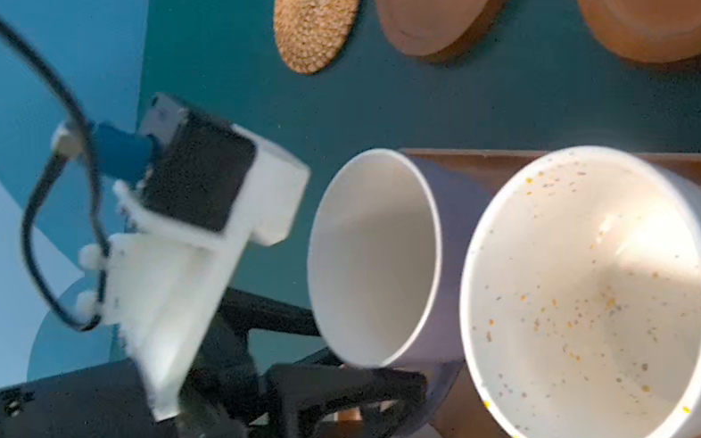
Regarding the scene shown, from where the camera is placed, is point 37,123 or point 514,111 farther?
point 37,123

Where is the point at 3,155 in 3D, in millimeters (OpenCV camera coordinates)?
(-342, -55, 719)

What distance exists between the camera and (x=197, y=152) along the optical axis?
19.1cm

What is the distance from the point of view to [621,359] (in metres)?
0.238

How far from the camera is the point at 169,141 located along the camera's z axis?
7.42 inches

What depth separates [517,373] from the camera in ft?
0.661

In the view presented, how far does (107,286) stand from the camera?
21.2 centimetres

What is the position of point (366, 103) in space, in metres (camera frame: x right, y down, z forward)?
(0.015, -0.072, 0.422)

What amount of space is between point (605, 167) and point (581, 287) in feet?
0.291

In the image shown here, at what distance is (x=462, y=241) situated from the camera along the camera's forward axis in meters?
0.237

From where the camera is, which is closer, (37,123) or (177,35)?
(177,35)

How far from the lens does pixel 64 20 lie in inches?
28.66

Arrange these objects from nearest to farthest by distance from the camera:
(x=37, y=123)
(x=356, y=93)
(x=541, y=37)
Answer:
(x=541, y=37) → (x=356, y=93) → (x=37, y=123)

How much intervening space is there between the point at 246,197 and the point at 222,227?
0.011 meters

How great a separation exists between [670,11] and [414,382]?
187 millimetres

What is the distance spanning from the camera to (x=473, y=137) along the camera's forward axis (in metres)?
0.340

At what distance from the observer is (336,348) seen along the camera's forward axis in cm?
26.3

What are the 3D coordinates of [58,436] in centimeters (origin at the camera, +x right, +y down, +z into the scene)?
(-8.6, 6.3, 20.2)

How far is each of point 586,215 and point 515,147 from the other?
0.343 feet

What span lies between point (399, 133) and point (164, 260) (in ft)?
0.708

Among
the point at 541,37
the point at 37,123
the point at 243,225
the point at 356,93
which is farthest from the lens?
the point at 37,123

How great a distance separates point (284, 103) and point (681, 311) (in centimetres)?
35.5
